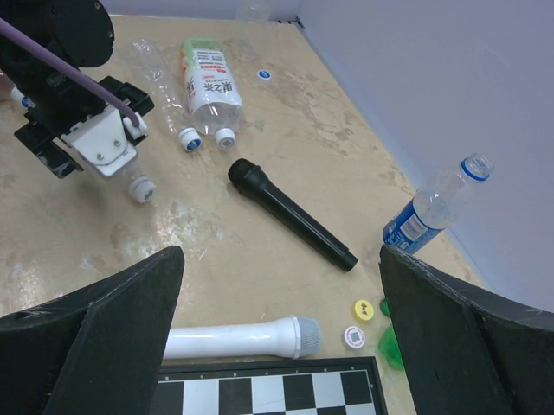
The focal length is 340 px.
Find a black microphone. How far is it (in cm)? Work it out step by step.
Pixel: (247, 176)
Endpoints: (233, 164), (347, 270)
Apparent size = √((347 − 233)² + (270 − 164)²) = 156 px
True size ≈ 22.9 cm
Depth = focal length × true size / apparent size = 340 × 22.9 / 156 = 49.9 cm
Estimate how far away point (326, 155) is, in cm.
63.7
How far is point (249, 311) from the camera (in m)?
0.432
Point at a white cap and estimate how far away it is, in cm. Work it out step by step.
Pixel: (189, 137)
Endpoints: (184, 130), (196, 149)
Apparent size = √((196 − 184)² + (149 − 130)²) = 22 px
True size ≈ 3.4 cm
Depth = focal length × true size / apparent size = 340 × 3.4 / 22 = 52.5 cm
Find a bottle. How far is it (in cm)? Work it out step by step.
Pixel: (439, 201)
Endpoints: (421, 186), (454, 219)
Apparent size = √((454 − 421)² + (219 − 186)²) = 47 px
True size ≈ 5.3 cm
Depth = focal length × true size / apparent size = 340 × 5.3 / 47 = 38.3 cm
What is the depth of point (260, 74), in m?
0.701
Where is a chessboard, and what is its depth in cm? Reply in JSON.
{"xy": [325, 386], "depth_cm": 38.7}
